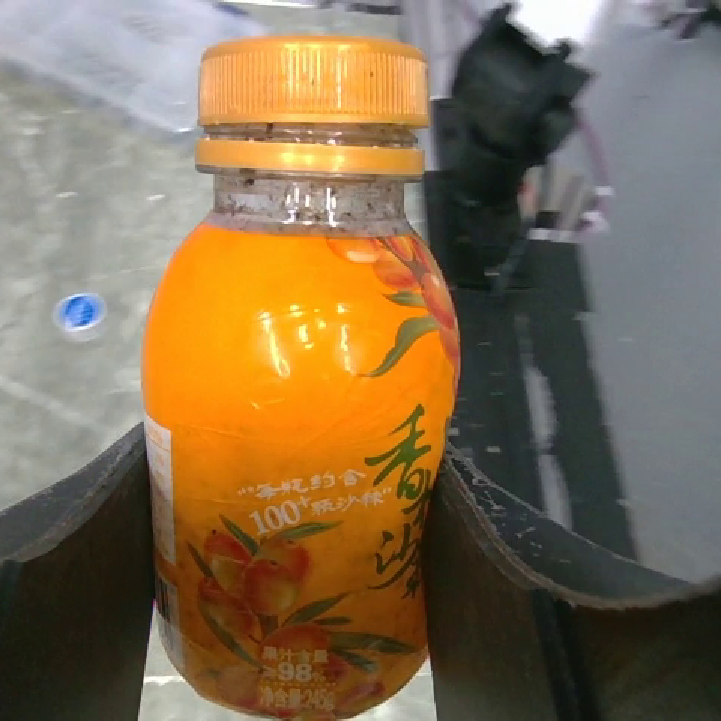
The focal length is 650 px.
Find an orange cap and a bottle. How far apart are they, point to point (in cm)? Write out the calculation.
Orange cap: pixel (301, 78), depth ≈ 9.5 cm
Bottle: pixel (301, 356), depth ≈ 9.8 cm
Gap in the image plane ≈ 4.1 cm
Depth gap = 9.8 - 9.5 = 0.3 cm
Total distance = √(gap in the image plane² + depth gap²) = √(4.1² + 0.3²) = 4.1 cm
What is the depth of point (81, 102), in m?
0.545
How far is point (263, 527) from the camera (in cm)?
10.5
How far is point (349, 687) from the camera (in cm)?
11.7
